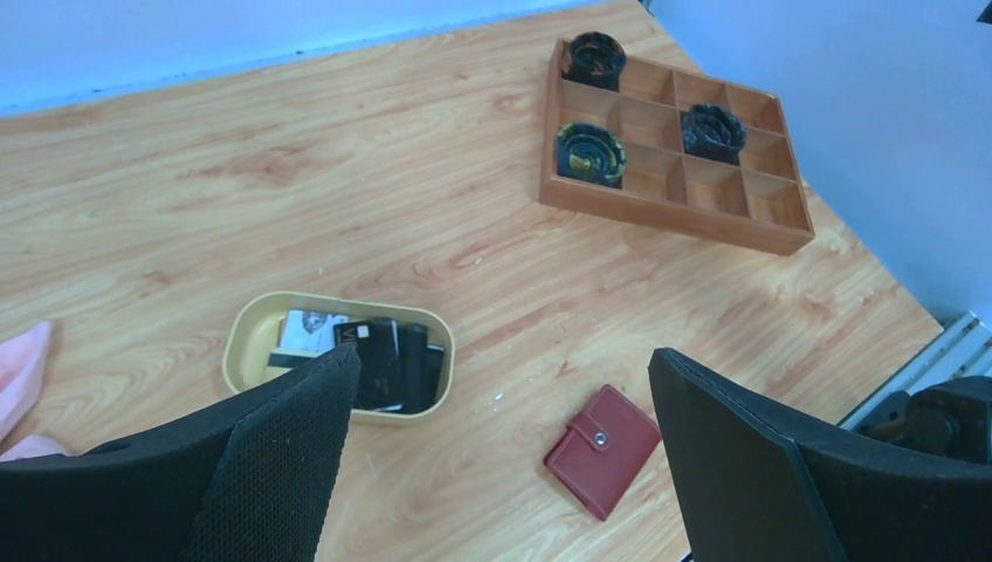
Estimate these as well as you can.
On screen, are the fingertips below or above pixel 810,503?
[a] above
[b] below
a
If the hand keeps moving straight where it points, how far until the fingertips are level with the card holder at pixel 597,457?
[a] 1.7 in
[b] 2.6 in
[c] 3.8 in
c
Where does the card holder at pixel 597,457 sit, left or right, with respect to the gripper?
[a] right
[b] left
a
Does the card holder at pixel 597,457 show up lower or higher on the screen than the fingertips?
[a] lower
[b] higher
a
